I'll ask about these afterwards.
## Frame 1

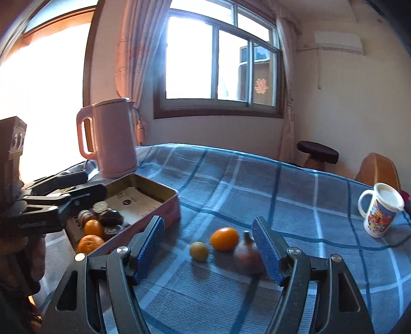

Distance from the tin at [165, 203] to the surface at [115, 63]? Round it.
113 cm
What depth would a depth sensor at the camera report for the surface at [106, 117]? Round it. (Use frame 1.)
35 cm
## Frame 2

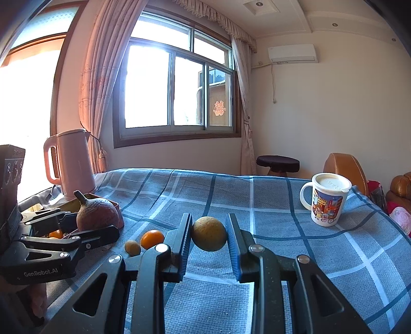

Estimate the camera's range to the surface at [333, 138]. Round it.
162 cm
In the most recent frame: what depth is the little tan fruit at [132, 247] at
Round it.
21 cm
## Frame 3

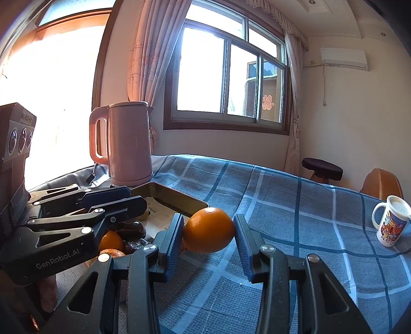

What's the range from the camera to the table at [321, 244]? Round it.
21 cm
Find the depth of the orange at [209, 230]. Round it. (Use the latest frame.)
10 cm
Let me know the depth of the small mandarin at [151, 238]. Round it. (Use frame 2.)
22 cm
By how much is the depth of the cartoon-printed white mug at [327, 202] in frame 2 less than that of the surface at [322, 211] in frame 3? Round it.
5 cm
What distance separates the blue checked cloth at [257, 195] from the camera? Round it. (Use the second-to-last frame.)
38 cm
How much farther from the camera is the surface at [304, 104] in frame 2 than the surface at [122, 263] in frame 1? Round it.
173 cm
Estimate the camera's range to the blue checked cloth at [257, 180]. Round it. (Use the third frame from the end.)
36 cm
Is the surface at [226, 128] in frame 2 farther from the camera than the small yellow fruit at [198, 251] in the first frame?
yep
